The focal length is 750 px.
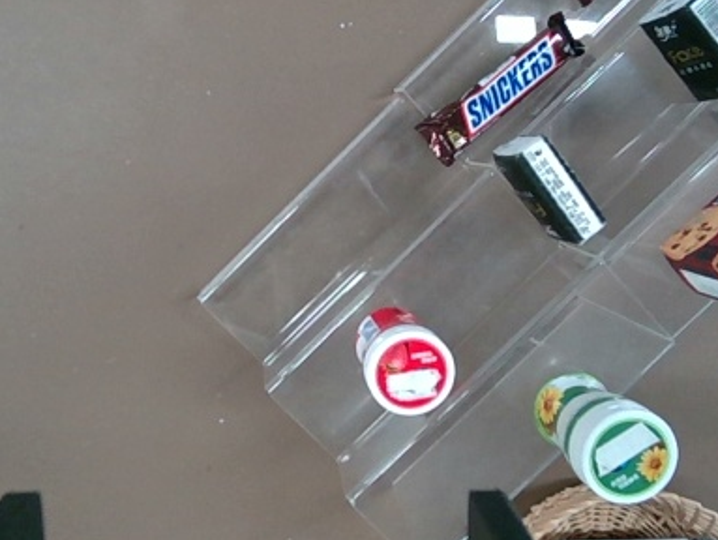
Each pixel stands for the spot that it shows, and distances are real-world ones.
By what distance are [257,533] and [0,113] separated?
40.8cm

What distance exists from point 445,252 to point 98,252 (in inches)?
11.14

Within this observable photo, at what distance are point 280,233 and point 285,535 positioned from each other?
262mm

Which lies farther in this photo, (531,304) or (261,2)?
(531,304)

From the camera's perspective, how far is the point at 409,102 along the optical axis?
594mm

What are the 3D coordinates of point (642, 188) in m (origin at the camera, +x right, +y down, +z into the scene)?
(0.226, -0.066, 0.614)

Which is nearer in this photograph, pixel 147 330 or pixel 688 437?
pixel 147 330

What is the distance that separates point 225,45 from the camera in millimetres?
578

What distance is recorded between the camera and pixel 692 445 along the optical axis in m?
0.666

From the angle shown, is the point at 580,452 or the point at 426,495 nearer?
the point at 580,452

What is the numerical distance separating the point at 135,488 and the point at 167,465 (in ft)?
0.109

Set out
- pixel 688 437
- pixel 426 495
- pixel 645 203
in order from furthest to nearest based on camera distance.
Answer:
pixel 688 437 → pixel 645 203 → pixel 426 495

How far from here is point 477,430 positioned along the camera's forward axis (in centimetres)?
55.2

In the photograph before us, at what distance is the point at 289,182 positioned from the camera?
1.975ft

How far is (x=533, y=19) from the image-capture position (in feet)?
1.949

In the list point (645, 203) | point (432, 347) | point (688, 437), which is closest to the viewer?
point (432, 347)

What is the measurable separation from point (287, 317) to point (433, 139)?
7.59 inches

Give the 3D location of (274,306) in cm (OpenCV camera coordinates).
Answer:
(-7.0, 3.0, 61.3)

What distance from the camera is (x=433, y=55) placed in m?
0.593

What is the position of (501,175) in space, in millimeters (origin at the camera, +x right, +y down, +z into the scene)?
(111, -74, 586)

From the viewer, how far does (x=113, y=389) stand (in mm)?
612

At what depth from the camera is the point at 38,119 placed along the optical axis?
573 mm

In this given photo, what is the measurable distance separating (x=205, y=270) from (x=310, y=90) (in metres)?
0.170
